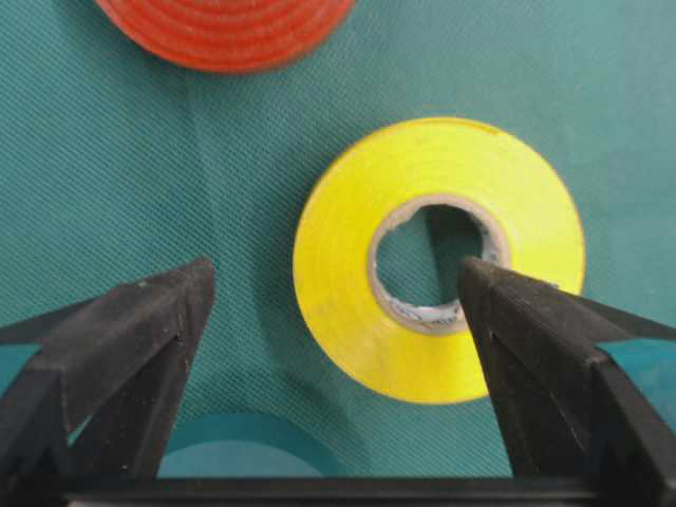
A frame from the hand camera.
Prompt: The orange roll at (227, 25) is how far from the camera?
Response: About 6.6 in

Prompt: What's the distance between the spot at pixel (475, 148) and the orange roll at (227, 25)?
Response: About 2.7 in

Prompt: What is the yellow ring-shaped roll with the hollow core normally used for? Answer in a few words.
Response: Sticking, sealing or marking things

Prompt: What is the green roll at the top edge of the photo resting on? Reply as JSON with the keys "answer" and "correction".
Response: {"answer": "a teal woven surface", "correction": "the roll at the top edge is red, not green"}

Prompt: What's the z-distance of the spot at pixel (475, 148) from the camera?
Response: About 6.7 in

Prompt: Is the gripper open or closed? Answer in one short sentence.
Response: The gripper is open.

